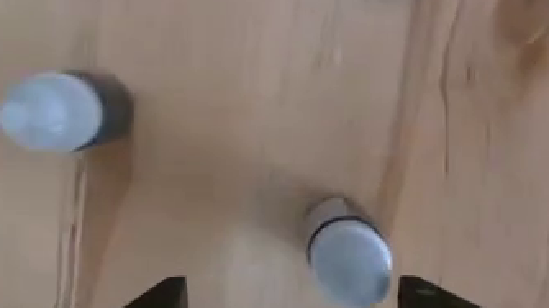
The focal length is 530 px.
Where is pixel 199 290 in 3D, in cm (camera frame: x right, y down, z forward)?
(-2.2, 4.0, 15.1)

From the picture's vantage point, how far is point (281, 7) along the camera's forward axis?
14.3cm

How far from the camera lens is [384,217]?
0.485 feet

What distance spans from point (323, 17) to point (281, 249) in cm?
6.4

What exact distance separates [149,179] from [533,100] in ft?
0.343

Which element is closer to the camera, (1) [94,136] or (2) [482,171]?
(1) [94,136]

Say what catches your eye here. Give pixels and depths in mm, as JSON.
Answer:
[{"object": "small white-capped bottle", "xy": [348, 258], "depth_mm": 114}]

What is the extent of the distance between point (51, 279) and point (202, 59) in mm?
78

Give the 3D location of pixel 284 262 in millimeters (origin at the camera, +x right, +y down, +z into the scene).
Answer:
(3, 31, 150)

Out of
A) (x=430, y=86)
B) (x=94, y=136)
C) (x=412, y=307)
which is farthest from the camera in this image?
(x=430, y=86)

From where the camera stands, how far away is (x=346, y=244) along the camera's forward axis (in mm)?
116

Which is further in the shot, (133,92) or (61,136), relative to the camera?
(133,92)

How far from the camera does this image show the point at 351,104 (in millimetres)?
145

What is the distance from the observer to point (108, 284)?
15.2cm

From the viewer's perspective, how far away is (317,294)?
5.93 inches

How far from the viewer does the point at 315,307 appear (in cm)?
15.1

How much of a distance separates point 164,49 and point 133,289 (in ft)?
0.226

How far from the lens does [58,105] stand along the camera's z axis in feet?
0.349
